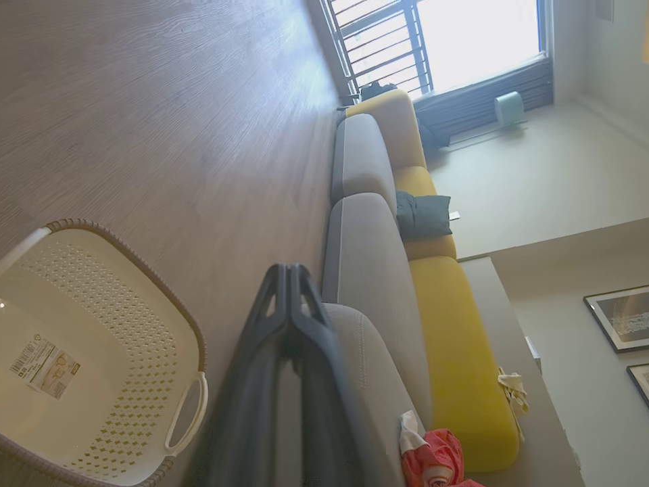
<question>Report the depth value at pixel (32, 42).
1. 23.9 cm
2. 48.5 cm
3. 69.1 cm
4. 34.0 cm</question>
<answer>2</answer>
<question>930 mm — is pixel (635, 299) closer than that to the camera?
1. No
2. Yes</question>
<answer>1</answer>
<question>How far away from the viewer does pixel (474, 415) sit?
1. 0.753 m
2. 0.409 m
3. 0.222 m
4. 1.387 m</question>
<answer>4</answer>
